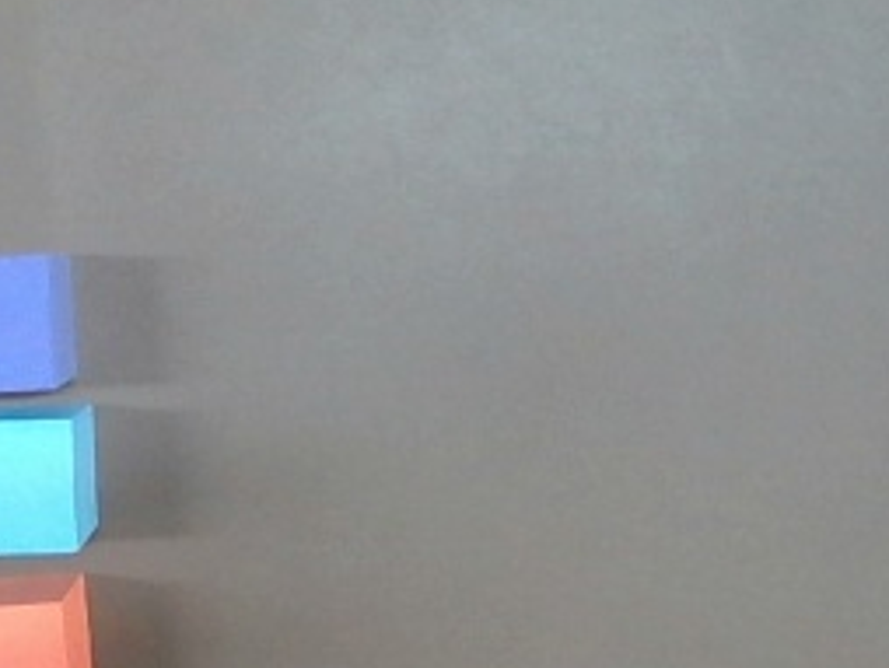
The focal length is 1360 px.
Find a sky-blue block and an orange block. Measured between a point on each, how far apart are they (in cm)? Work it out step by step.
Sky-blue block: at (19, 463), depth ≈ 61.1 cm
Orange block: at (8, 638), depth ≈ 61.6 cm
Gap across the image ≈ 8.0 cm
Depth gap = 61.6 - 61.1 = 0.5 cm
Total distance = √(gap across the image² + depth gap²) = √(8.0² + 0.5²) = 8.0 cm
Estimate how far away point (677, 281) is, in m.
0.649
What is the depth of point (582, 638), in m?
0.672
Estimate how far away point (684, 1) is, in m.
0.632
